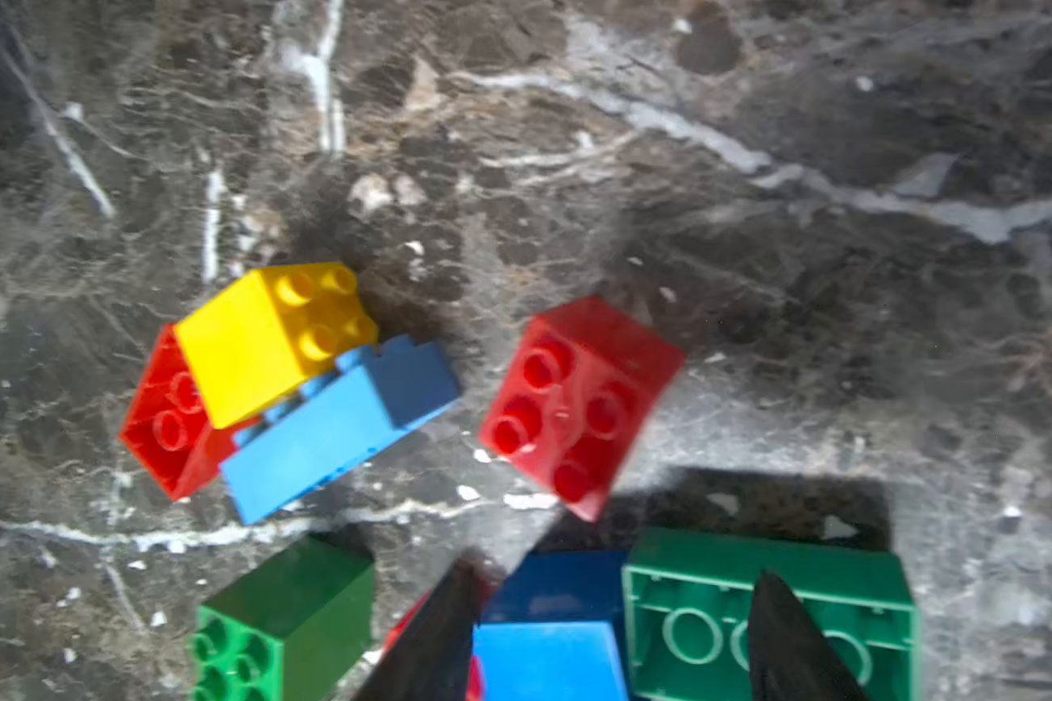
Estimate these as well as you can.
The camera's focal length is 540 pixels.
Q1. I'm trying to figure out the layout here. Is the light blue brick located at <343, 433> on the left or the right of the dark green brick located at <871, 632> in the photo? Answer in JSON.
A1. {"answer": "left"}

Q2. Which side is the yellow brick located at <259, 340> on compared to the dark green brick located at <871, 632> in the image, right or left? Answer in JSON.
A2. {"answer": "left"}

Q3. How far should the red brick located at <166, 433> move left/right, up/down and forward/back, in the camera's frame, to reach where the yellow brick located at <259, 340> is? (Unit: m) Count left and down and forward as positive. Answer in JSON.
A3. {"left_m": -0.053, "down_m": -0.032, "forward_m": -0.033}

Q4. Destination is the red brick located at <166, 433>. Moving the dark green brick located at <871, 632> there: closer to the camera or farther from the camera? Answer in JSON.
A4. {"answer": "farther"}

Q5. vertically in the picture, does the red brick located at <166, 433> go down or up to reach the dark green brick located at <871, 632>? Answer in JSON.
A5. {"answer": "down"}

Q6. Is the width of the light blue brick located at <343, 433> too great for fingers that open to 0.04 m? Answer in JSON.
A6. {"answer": false}

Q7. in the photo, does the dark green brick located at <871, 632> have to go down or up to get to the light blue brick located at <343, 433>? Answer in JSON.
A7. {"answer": "up"}

